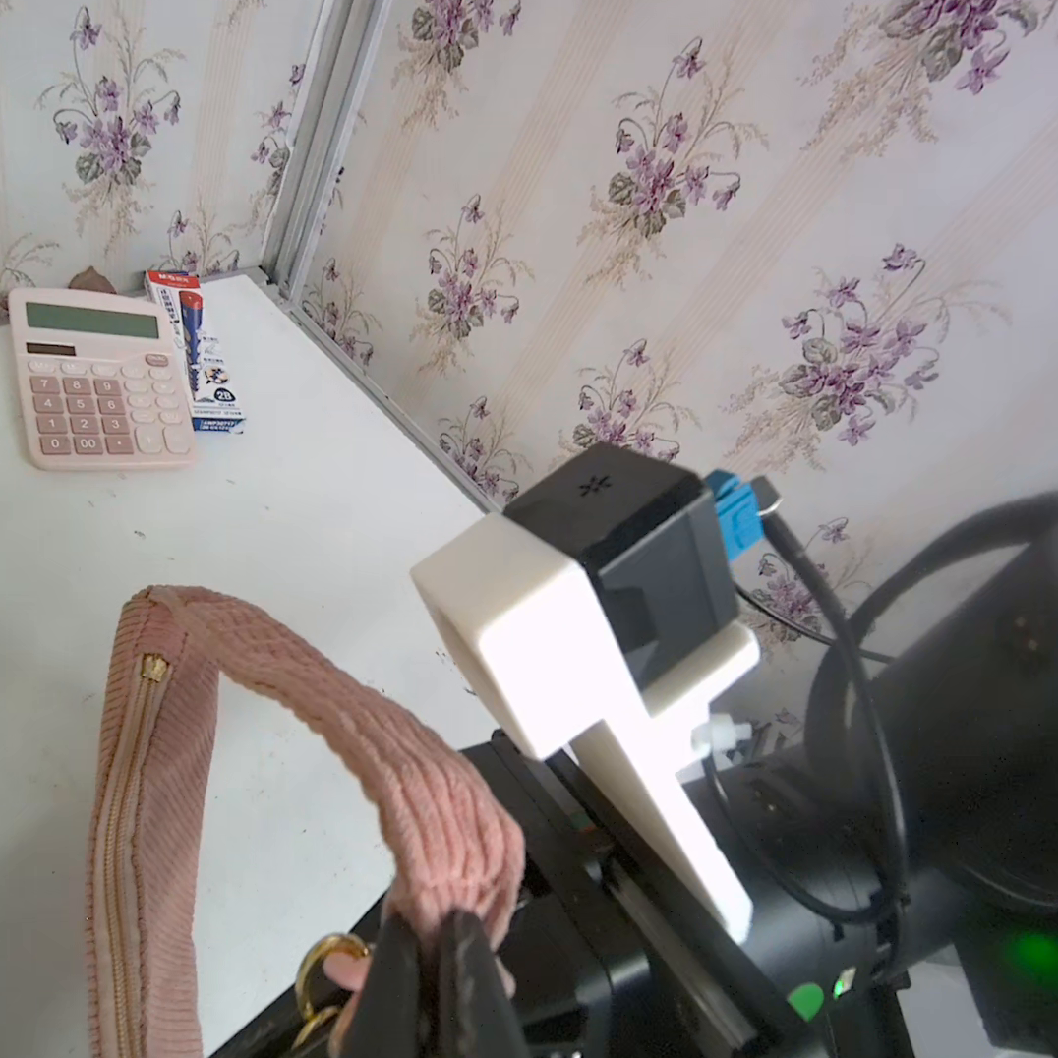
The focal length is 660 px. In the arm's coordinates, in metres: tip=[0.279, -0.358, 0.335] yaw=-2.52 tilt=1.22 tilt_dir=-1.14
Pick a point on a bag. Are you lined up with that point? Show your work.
Bag: pixel (442, 884)
Going straight down, the gripper lands at: (435, 941)
Error right in the picture ~ -0.003 m
Error up in the picture ~ 0.005 m
Picture right, in the arm's axes = (cos(yaw), sin(yaw)) = (cos(-2.52), sin(-2.52)) = (-0.813, -0.582)
Picture up, in the arm's axes = (-sin(yaw), cos(yaw)) = (0.582, -0.813)
Move = error right * picture right + error up * picture up = -0.003 * (-0.813, -0.582) + 0.005 * (0.582, -0.813) = (0.005, -0.002) m
Goal = tip + move = (0.279, -0.358) + (0.005, -0.002) = (0.284, -0.360) m
Distance to move = sqrt(0.005**2 + (-0.002)**2) = 0.005 m
Lined up (within 0.02 m)? 0.005 < 0.02, so yes
